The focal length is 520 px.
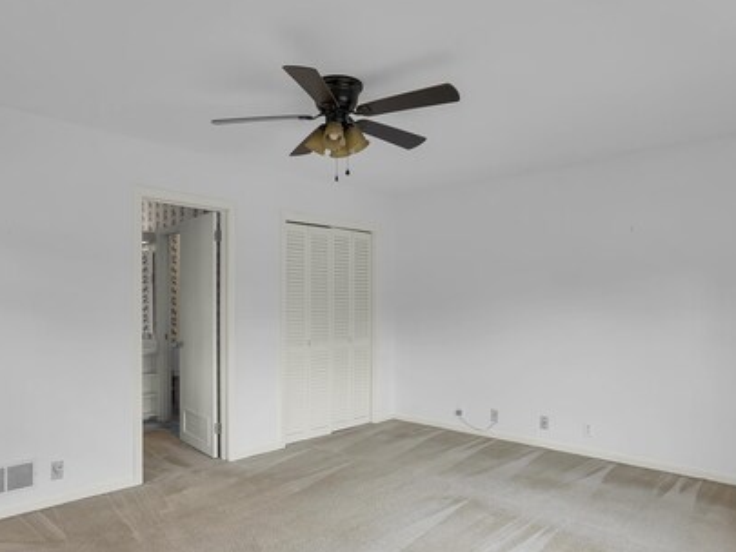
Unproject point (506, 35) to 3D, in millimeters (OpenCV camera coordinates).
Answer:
(622, -1098, 2513)

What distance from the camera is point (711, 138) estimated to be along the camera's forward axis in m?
4.17

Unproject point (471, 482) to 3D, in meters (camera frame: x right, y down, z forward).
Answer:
(0.76, 1.54, 3.88)

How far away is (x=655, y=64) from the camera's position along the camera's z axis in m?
2.88

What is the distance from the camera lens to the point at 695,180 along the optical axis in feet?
13.9

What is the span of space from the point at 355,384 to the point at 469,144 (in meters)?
2.73

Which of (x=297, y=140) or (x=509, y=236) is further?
(x=509, y=236)

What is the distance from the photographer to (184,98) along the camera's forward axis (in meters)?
3.09

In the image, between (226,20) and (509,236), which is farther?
(509,236)

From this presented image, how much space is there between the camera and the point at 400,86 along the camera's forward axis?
9.83 ft

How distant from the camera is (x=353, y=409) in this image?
18.0ft

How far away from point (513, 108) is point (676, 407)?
269 cm

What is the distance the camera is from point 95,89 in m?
2.92

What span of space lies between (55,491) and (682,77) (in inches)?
177

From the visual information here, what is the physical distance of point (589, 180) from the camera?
4.74m

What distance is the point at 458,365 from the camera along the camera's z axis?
5.45 metres

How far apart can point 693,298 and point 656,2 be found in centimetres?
264

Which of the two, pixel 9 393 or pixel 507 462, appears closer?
pixel 9 393

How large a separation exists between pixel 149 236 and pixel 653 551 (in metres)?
5.11

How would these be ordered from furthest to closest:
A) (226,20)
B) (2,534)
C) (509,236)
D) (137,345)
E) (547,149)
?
(509,236) > (547,149) > (137,345) > (2,534) > (226,20)

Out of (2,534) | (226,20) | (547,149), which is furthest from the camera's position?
(547,149)

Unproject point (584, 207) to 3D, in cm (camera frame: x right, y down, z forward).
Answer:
(187, -58, 477)

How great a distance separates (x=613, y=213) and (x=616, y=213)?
1.1 inches
